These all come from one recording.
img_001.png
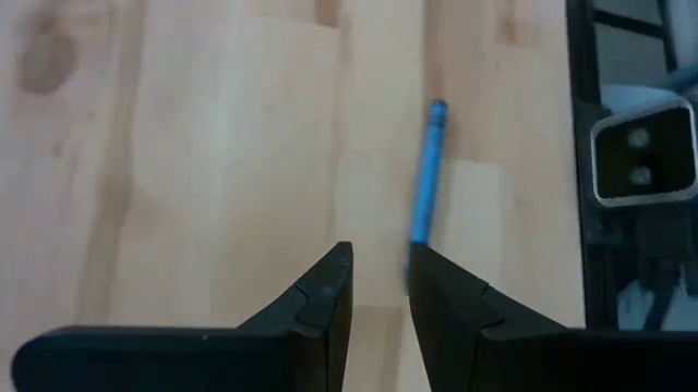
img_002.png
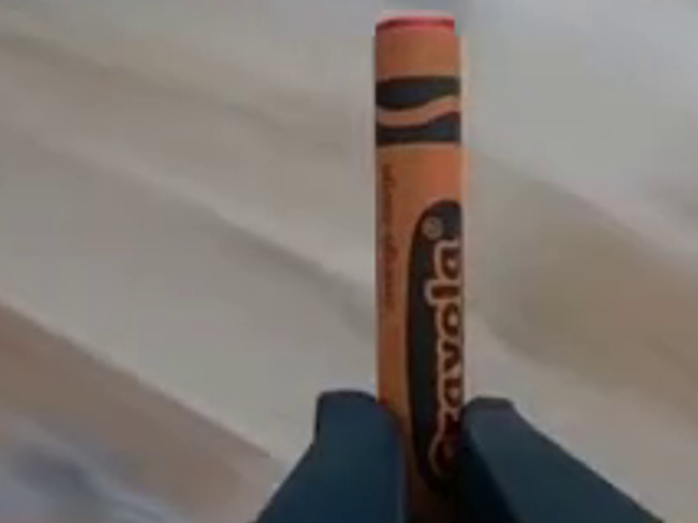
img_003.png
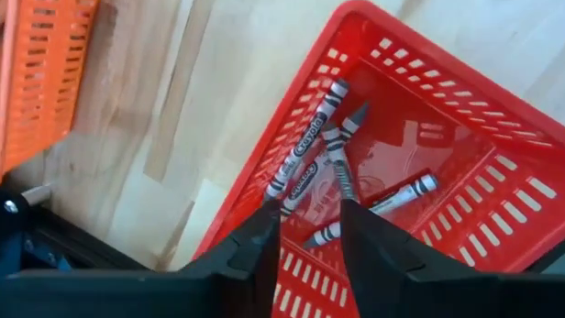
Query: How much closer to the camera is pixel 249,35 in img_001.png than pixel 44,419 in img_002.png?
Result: 3.5 in
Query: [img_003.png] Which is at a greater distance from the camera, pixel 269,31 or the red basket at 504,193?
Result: pixel 269,31
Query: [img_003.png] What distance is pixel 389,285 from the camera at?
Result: 2.6 in
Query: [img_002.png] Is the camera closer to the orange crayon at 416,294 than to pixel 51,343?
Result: yep
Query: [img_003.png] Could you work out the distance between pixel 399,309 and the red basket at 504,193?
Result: 4.1 in
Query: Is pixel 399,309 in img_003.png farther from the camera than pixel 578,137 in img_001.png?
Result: nope
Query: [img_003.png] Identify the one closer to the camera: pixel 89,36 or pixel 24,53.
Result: pixel 24,53
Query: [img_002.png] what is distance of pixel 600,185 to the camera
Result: 9.6 in
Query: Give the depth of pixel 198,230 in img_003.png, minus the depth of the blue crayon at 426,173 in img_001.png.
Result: 2.3 in
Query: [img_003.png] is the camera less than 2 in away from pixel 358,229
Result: nope
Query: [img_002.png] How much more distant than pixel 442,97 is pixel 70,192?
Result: 7.0 in
